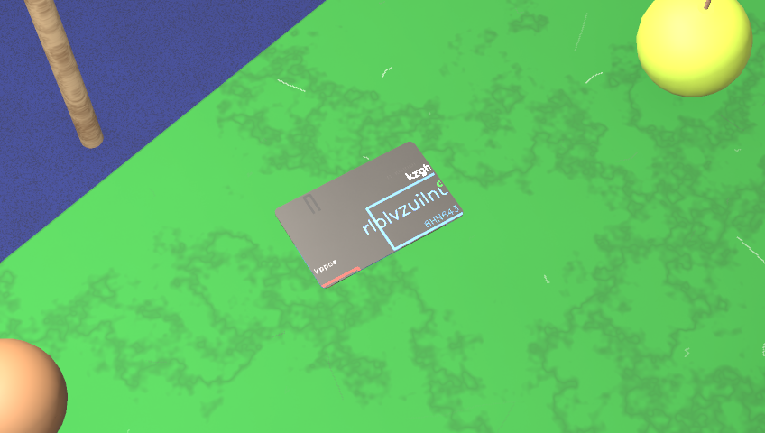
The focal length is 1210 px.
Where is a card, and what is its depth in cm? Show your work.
Pixel: (368, 214)
Edges: (298, 250), (437, 175)
Apparent size = sqrt((437 - 298)^2 + (250 - 175)^2) = 158 px
True size ≈ 8.5 cm
Distance = focal length * true size / apparent size = 1210 * 8.5 / 158 = 65.1 cm
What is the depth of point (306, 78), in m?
0.678
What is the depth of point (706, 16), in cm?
62.9
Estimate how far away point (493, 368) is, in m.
0.593
